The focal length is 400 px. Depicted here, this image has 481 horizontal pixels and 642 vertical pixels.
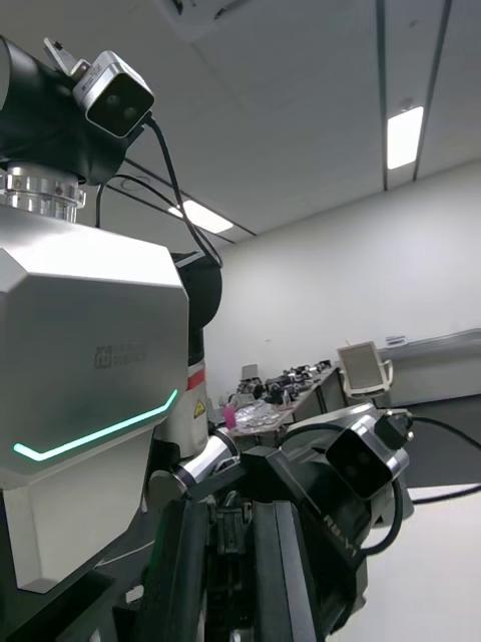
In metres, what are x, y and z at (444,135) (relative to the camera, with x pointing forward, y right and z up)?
(3.684, 1.979, 1.760)

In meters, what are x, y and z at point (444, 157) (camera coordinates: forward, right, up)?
(4.146, 2.226, 1.744)

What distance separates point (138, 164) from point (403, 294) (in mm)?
3181

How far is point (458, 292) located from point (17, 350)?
481.9 centimetres

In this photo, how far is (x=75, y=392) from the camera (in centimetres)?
24.8

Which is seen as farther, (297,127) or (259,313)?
(259,313)

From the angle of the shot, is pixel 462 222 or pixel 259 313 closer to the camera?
pixel 462 222

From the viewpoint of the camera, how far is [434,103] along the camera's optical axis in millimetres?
3111

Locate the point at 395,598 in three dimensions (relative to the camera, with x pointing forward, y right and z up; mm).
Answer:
(660, 272, -469)

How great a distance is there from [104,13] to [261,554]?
7.350ft

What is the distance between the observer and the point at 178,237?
16.240 feet

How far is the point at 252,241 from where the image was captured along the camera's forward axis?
17.468 ft

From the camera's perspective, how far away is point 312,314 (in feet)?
16.072

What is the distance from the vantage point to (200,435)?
0.530 metres

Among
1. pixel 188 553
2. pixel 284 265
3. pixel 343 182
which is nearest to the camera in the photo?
pixel 188 553

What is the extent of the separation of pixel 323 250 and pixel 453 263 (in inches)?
57.54

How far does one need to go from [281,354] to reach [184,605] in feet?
16.376

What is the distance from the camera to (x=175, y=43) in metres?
1.965

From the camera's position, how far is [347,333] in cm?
472.3

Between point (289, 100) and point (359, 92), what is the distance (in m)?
0.515

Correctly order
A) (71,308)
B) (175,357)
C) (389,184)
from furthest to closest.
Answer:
1. (389,184)
2. (175,357)
3. (71,308)

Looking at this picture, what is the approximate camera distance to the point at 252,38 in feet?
6.694
